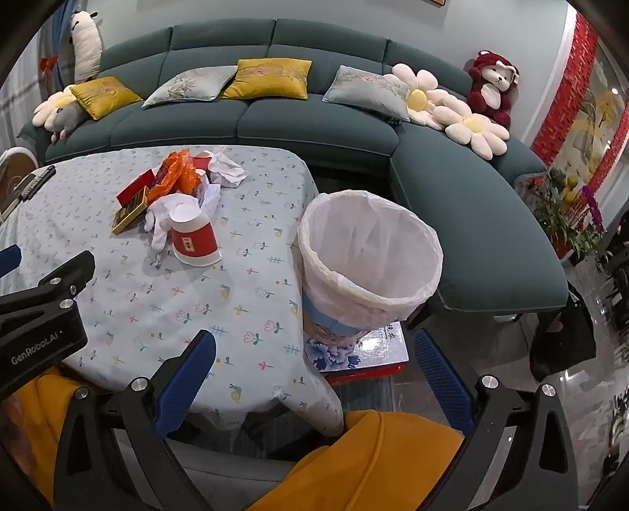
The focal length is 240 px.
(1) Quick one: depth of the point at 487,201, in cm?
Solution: roughly 72 centimeters
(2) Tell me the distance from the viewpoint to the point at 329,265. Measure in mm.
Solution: roughly 576 millimeters
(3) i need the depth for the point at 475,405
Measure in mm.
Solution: roughly 60 millimeters
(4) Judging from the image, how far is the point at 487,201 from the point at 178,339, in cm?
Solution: roughly 98 centimeters
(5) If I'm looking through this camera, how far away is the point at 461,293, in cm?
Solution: roughly 53 centimeters
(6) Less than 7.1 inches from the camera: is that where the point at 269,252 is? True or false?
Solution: false
